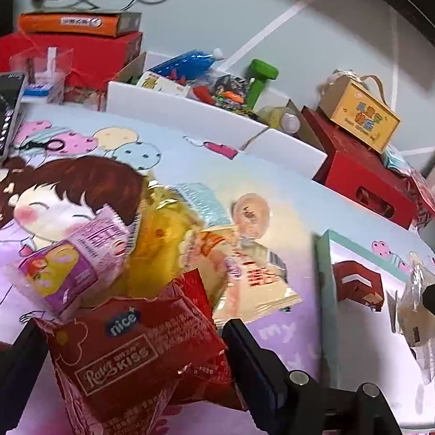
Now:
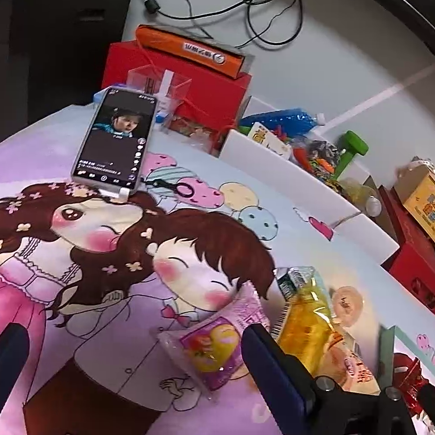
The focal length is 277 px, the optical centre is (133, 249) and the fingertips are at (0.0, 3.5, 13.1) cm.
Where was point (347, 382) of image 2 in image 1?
[231, 285]
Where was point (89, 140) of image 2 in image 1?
out of view
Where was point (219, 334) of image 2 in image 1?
[55, 255]
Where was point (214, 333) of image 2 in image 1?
[50, 254]
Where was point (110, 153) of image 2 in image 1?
out of view
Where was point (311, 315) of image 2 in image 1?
[164, 218]
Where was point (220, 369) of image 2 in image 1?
[59, 290]
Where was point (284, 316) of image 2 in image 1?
[135, 226]
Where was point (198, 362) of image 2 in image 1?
[38, 287]
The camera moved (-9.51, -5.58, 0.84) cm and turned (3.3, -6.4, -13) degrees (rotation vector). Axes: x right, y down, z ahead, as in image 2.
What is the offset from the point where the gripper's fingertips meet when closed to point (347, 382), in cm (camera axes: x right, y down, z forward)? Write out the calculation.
Same point in image 1: (231, 285)
Lens distortion: too large to triangulate
Estimated depth ≈ 14.6 cm
Right of the camera ≈ 16.5 cm
Down from the camera ≈ 10.2 cm
From the fingertips = (right, down, depth) - fingertips = (16.5, 10.2, 14.6) - (0.0, 3.5, 13.1) = (16.5, 6.7, 1.5) cm
Would closing now pinch that exact spot? no
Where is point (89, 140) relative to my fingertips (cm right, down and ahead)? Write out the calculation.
Same point in image 1: out of view, so can't triangulate
Estimated depth ≈ 31.2 cm
Right of the camera ≈ -5.3 cm
Down from the camera ≈ -13.2 cm
From the fingertips = (right, down, depth) - fingertips = (-5.3, -13.2, 31.2) - (0.0, 3.5, 13.1) = (-5.3, -16.7, 18.1) cm
Would closing now pinch that exact spot? no
